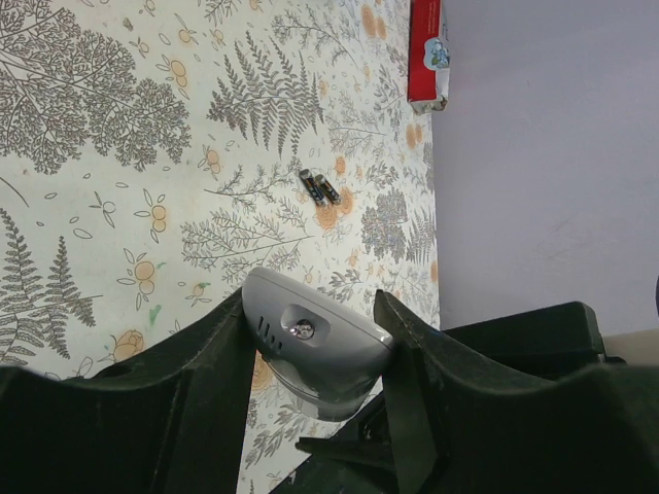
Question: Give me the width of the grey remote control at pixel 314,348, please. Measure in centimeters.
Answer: about 3.9 centimeters

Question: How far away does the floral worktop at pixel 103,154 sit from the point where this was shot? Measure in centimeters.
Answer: about 21.7 centimeters

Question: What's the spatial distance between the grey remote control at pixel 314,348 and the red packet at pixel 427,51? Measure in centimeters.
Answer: about 63.0 centimeters

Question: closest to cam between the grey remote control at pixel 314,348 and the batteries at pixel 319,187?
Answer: the grey remote control

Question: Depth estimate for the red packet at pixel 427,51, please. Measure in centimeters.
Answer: about 61.1 centimeters

